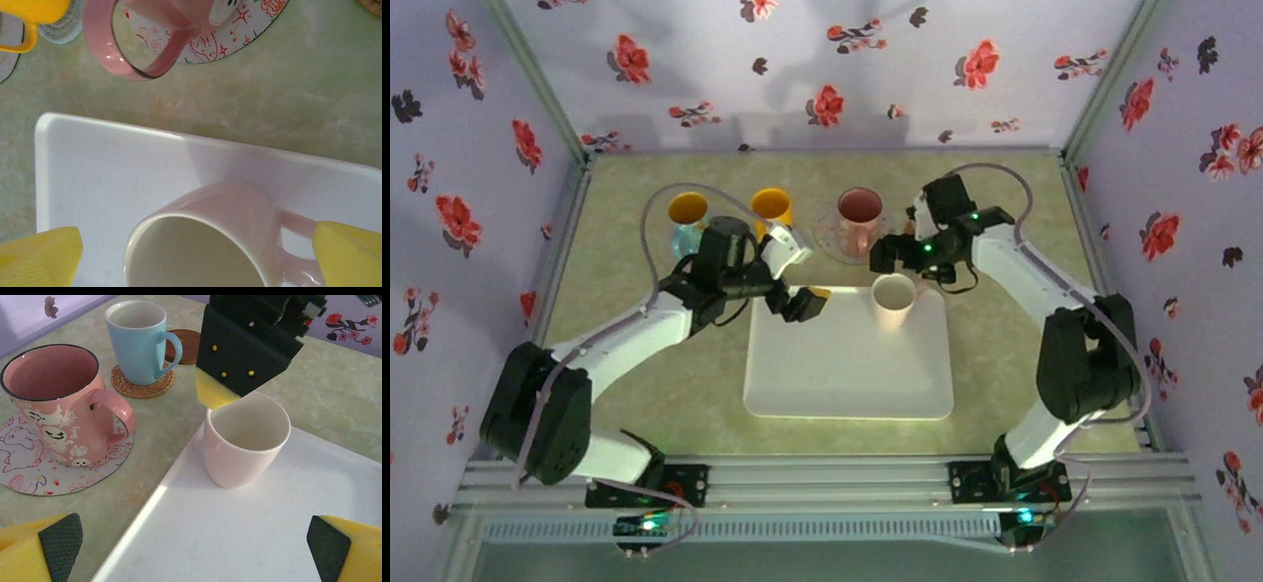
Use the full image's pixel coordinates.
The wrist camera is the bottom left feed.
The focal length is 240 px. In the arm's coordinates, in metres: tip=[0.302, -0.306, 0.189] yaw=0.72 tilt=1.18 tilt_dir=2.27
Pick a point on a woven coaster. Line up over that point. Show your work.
Woven coaster: at (143, 387)
Going straight down, the gripper lands at: (184, 577)
Error right in the image ≈ -0.077 m
Error up in the image ≈ 0.268 m
Image right, in the arm's axes = (cos(yaw), sin(yaw)) = (cos(0.72), sin(0.72)) = (0.752, 0.659)
Image up, in the arm's axes = (-sin(yaw), cos(yaw)) = (-0.659, 0.752)
Move = error right × image right + error up × image up = -0.077 × (0.752, 0.659) + 0.268 × (-0.659, 0.752) = (-0.235, 0.151) m
New position = tip + move = (0.302, -0.306) + (-0.235, 0.151) = (0.067, -0.155) m
Distance to move = √((-0.235)² + 0.151²) = 0.279 m
Already lined up (within 0.02 m)? 0.279 ≥ 0.02, so no
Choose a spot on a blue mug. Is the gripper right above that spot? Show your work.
Blue mug: at (138, 346)
Going straight down, the gripper lands at: (184, 577)
Error right in the image ≈ -0.074 m
Error up in the image ≈ 0.257 m
Image right, in the arm's axes = (cos(yaw), sin(yaw)) = (cos(0.72), sin(0.72)) = (0.752, 0.659)
Image up, in the arm's axes = (-sin(yaw), cos(yaw)) = (-0.659, 0.752)
Move = error right × image right + error up × image up = -0.074 × (0.752, 0.659) + 0.257 × (-0.659, 0.752) = (-0.225, 0.144) m
New position = tip + move = (0.302, -0.306) + (-0.225, 0.144) = (0.077, -0.162) m
Distance to move = √((-0.225)² + 0.144²) = 0.267 m
Lined up (within 0.02 m)? 0.267 ≥ 0.02, so no
